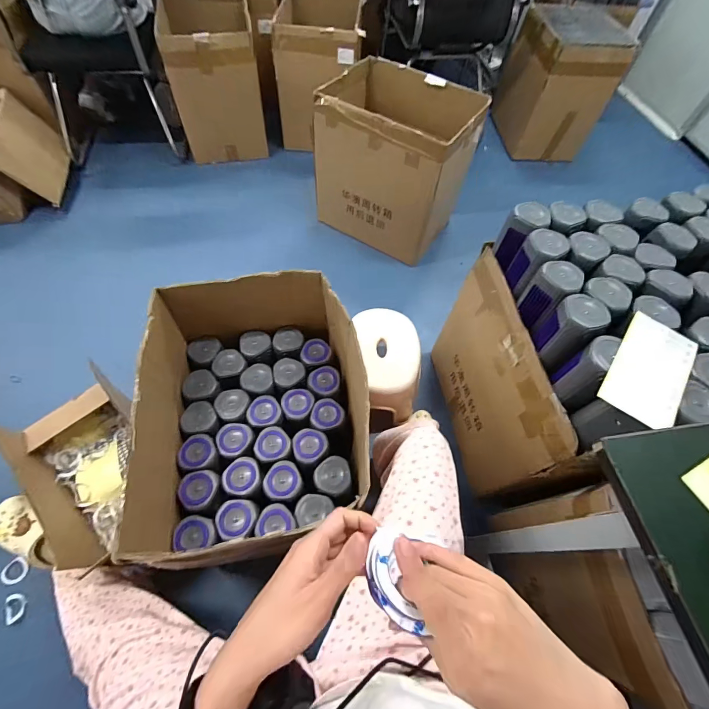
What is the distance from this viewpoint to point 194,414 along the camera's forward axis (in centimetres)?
82.7

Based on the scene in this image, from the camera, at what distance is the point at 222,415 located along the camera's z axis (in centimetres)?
81.4

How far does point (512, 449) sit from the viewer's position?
0.827 metres

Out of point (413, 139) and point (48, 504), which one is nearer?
point (48, 504)

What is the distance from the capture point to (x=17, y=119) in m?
1.453

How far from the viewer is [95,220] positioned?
5.413 feet

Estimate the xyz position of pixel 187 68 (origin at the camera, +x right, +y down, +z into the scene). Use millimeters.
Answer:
(-699, -1202, 1482)

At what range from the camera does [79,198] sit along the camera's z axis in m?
1.599

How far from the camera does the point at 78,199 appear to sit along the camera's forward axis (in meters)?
1.597

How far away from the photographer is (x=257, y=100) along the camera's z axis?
166.1cm

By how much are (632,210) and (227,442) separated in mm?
1054

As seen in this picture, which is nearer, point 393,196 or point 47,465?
point 47,465

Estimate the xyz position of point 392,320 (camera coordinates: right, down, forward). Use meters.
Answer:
(0.118, -0.106, 1.087)

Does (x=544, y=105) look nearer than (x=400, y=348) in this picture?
No

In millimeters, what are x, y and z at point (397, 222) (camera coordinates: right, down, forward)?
(171, -526, 1407)

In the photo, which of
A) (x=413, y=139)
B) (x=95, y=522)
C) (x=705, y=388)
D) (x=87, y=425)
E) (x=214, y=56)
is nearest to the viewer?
(x=705, y=388)

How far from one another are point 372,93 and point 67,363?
6.238 ft

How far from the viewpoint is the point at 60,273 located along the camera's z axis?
5.374 ft

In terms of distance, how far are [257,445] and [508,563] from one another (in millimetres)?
662

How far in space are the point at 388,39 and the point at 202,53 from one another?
1019 mm

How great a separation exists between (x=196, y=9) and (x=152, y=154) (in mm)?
652

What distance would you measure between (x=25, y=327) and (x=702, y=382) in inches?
90.29

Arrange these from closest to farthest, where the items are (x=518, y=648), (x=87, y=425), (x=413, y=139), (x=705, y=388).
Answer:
(x=518, y=648), (x=705, y=388), (x=87, y=425), (x=413, y=139)
